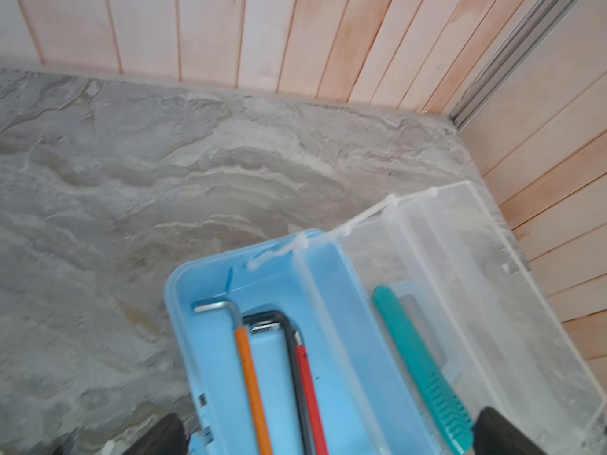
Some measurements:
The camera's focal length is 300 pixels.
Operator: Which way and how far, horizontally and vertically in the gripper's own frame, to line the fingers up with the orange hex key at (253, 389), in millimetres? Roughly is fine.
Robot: Move the gripper 66 millimetres left and 131 millimetres down.
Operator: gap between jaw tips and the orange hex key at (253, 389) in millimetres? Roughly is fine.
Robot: Close to 196 millimetres.
